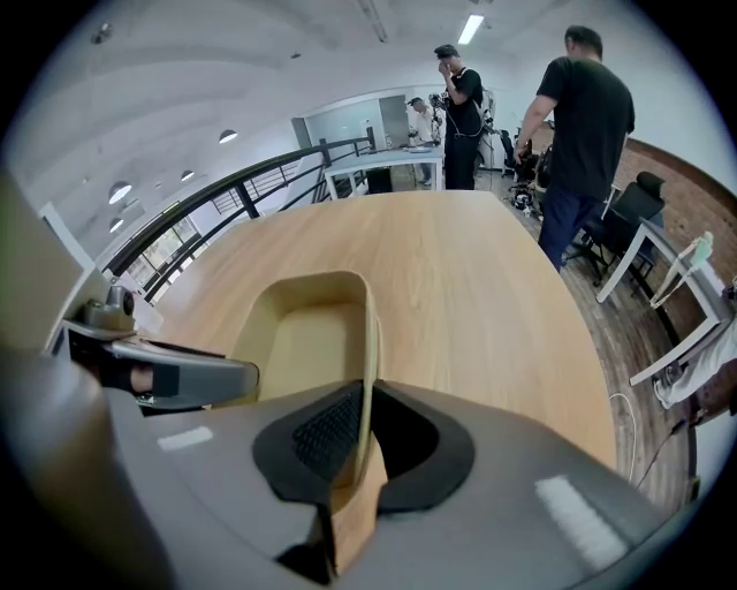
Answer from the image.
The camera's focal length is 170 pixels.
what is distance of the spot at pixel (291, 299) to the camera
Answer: 16.4 cm.
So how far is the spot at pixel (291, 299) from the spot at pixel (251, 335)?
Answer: 5.3 cm.
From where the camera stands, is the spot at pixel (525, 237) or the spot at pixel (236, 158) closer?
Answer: The spot at pixel (525, 237).
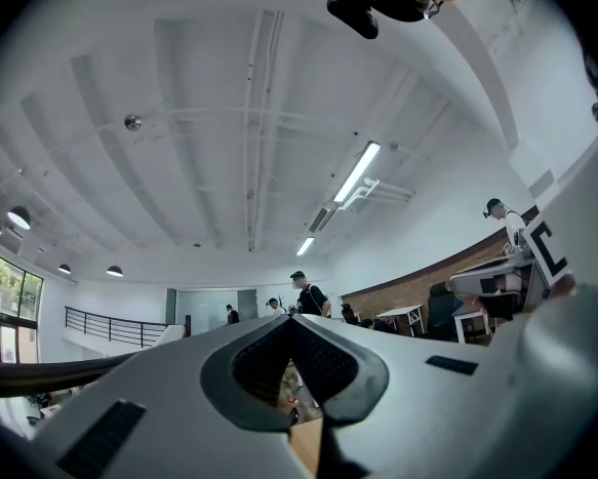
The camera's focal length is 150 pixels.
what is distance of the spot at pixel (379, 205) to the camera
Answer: 335.5 cm.
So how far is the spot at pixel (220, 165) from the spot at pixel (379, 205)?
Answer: 340.2 cm.
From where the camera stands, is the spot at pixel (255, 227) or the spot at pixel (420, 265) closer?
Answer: The spot at pixel (420, 265).
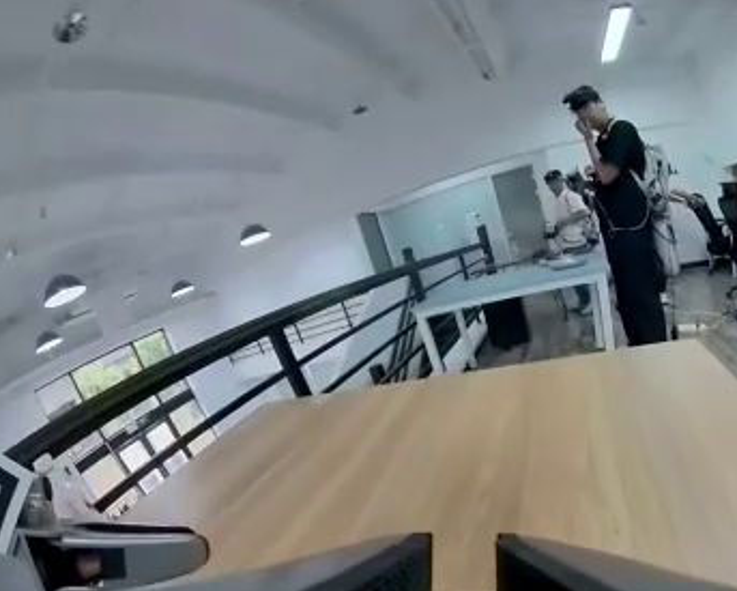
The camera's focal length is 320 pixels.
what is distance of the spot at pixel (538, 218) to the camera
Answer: 557.0 cm.
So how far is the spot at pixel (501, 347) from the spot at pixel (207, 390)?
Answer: 717.0 cm.
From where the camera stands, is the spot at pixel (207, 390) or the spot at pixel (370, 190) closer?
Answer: The spot at pixel (370, 190).
